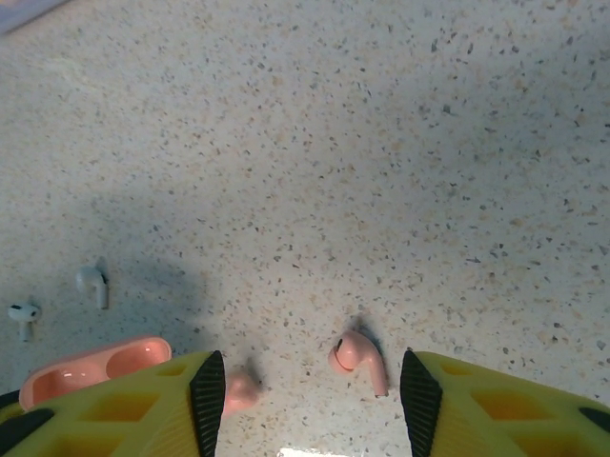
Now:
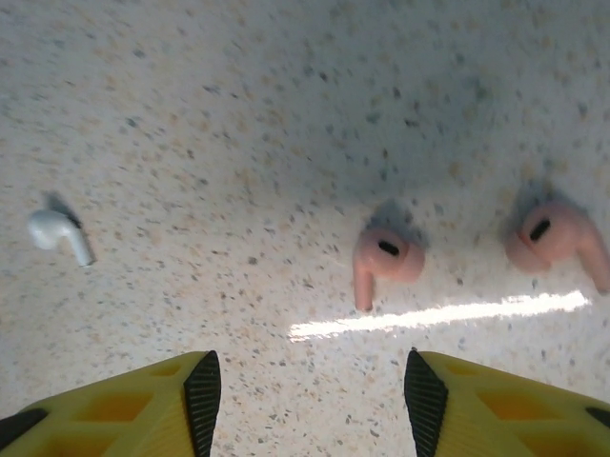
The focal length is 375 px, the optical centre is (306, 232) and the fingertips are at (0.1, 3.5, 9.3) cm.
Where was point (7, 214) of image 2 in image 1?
[68, 264]
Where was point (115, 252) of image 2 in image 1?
[121, 305]
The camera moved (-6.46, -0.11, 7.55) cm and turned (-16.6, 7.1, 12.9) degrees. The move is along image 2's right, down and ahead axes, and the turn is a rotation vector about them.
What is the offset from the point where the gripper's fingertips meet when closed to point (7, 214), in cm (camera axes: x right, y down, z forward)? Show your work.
Match in image 1: (68, 264)
Lens distortion: small
Corrected for the turn = (68, 264) rotated by (16.6, -7.1, -12.9) degrees = (0, 216)
Parallax in x = 0 − 7 = -7 px, too small to triangulate
Depth ≈ 19.1 cm
Right of the camera ≈ -15.5 cm
Down from the camera ≈ -0.9 cm
Offset = (right, down, depth) − fingertips = (-15.5, -0.9, 19.1) − (0.1, 3.5, 9.3) = (-15.6, -4.4, 9.8) cm
Is that point where the fingertips would close? no
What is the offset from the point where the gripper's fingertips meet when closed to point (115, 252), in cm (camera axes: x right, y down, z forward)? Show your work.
Match in image 1: (121, 305)
Lens distortion: small
Corrected for the turn = (121, 305) rotated by (16.6, -7.1, -12.9) degrees = (76, 244)
Parallax in x = 76 − 115 = -39 px
Pixels from centre = 76 − 306 = -230 px
Depth = (focal length × move right − pixels from centre × move ahead) ÷ parallax = (375 × (-6.46) − (-230) × 7.55) ÷ (-39) = (-2422.5 − (-1736.5)) ÷ (-39) = -686 ÷ (-39) = 17.6 cm
Right of the camera = (x − centre x) × depth ÷ focal length = (115 − 306) × 17.6 ÷ 375 = -9.0 cm
Down from the camera = (y − centre y) × depth ÷ focal length = (252 − 232) × 17.6 ÷ 375 = 0.9 cm
Offset = (right, down, depth) − fingertips = (-9.0, 0.9, 17.6) − (0.1, 3.5, 9.3) = (-9.1, -2.6, 8.3) cm
Is that point where the fingertips would close? no
